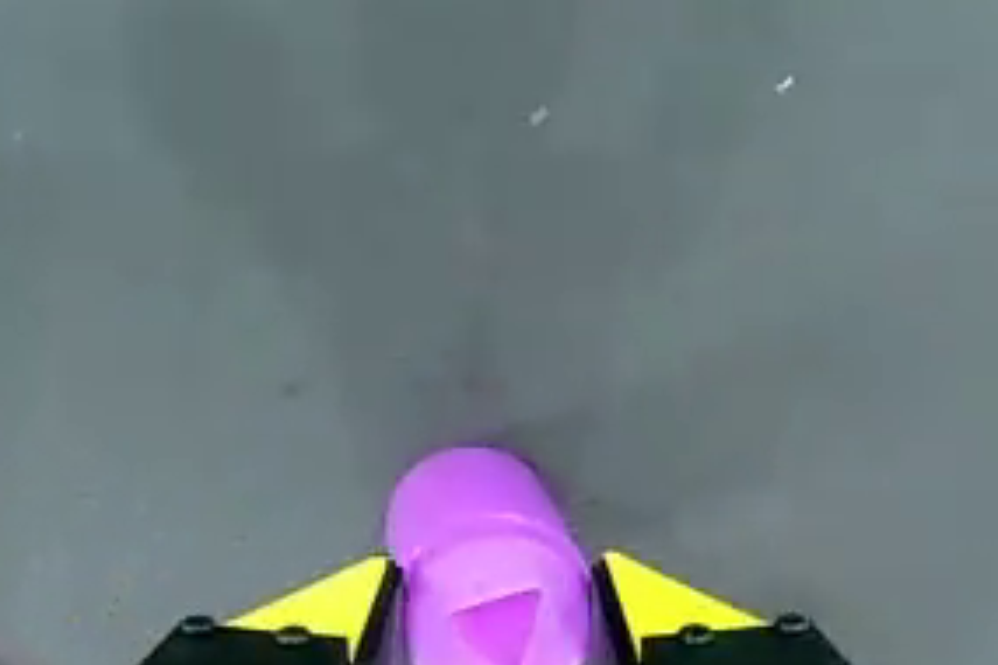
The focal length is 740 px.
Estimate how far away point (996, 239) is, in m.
0.166
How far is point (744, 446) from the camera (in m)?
0.159
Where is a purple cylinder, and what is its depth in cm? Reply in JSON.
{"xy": [481, 547], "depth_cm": 10.5}
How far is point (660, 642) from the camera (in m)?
0.087
